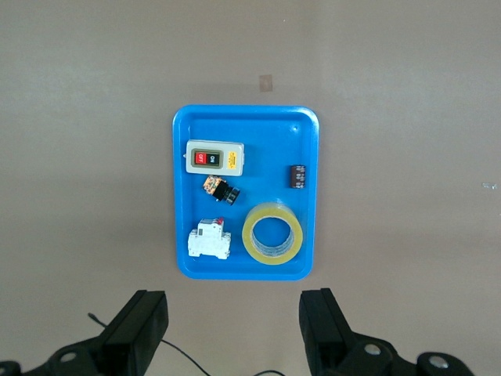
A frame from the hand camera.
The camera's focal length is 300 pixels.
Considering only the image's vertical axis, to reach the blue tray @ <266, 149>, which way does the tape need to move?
up
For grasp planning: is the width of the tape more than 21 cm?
no
